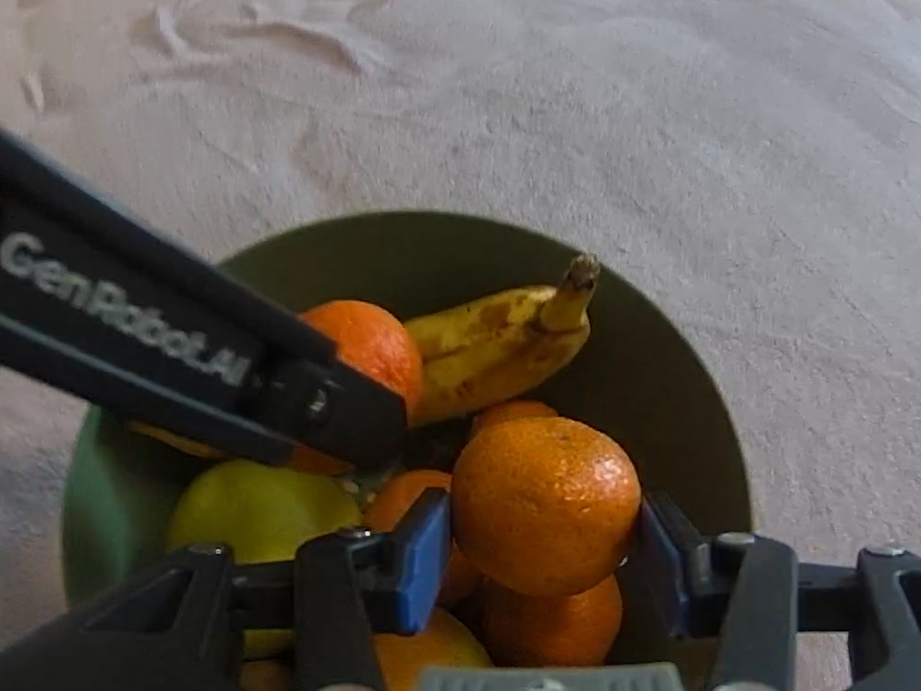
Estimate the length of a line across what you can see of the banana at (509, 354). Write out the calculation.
Physical size ~ 3.4 cm
Edges: (487, 296), (523, 392)
Apparent size = sqrt((523 - 487)**2 + (392 - 296)**2) = 103 px
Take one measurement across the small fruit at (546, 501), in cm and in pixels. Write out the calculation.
Physical size ~ 3.7 cm
Edges: (546, 418), (546, 595)
Apparent size = 595 - 418 = 177 px
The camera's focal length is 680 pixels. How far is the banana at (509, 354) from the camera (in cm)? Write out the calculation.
Distance = focal length * physical size / apparent size = 680 * 3.4 / 103 = 22.4 cm
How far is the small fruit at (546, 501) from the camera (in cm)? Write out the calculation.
Distance = focal length * physical size / apparent size = 680 * 3.7 / 177 = 14.2 cm
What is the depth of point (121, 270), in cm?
6.2
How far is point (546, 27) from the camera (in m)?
0.475
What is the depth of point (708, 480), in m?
0.193
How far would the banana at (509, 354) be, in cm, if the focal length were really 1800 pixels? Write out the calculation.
Distance = focal length * physical size / apparent size = 1800 * 3.4 / 103 = 59.4 cm
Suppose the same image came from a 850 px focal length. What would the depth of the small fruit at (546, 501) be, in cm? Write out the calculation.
Distance = focal length * physical size / apparent size = 850 * 3.7 / 177 = 17.8 cm
